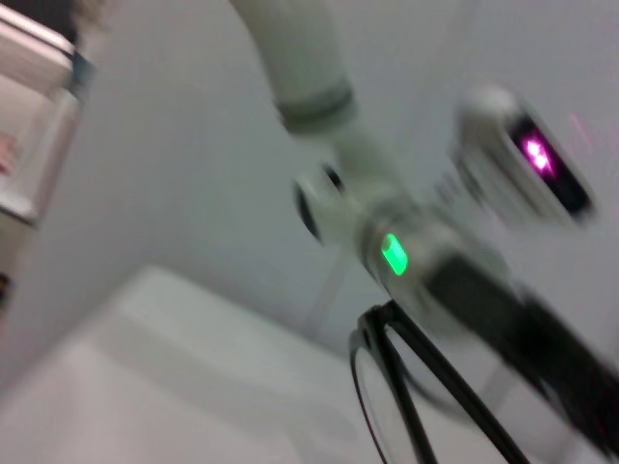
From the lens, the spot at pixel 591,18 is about 79.9 centimetres away.
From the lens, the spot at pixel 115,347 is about 59.0 centimetres away.
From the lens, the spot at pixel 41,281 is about 86.8 centimetres away.
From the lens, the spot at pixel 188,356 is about 64.2 centimetres away.
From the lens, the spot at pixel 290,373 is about 72.4 centimetres away.
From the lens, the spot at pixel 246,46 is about 80.2 centimetres away.
